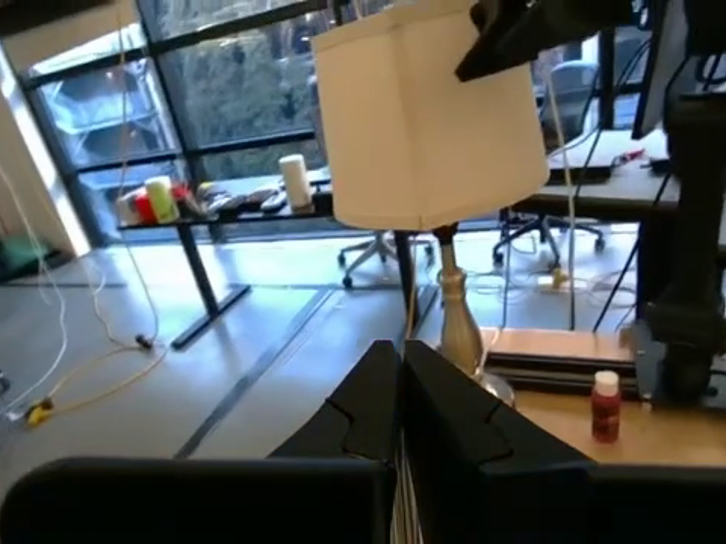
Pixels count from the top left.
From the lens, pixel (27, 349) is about three hundred fourteen centimetres away.
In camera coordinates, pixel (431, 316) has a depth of two hundred sixty-five centimetres.
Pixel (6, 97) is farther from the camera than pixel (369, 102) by three hundred fifty-three centimetres.
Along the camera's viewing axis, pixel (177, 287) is three hundred sixty centimetres out.
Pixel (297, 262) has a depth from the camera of three hundred sixty-seven centimetres.
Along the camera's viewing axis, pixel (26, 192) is four hundred thirty-three centimetres out.
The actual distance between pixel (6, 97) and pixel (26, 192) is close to eighty-two centimetres.
